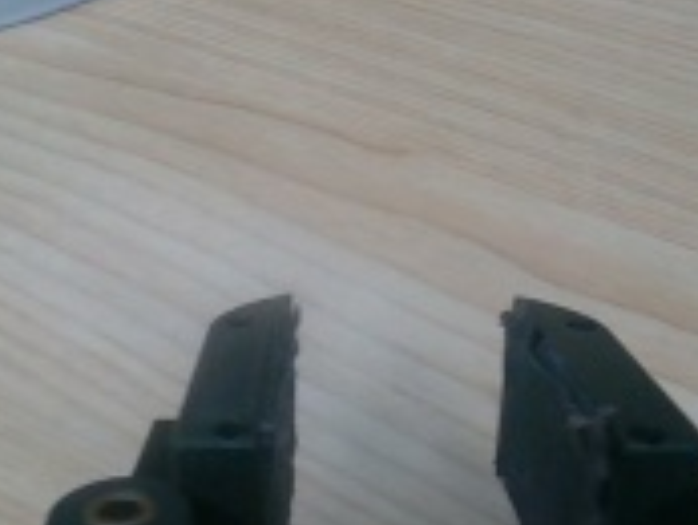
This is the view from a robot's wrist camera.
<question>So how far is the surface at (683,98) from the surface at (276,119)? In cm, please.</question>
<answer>approx 8.9 cm</answer>
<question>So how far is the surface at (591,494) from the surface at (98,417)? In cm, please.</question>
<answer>approx 10.0 cm</answer>
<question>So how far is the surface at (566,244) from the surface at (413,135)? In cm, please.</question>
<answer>approx 4.2 cm</answer>
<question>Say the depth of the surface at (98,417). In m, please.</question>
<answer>I'd say 0.151 m.</answer>
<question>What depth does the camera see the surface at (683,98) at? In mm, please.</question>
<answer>Roughly 198 mm from the viewpoint.</answer>
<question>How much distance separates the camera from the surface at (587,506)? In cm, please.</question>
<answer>Close to 7.7 cm.</answer>
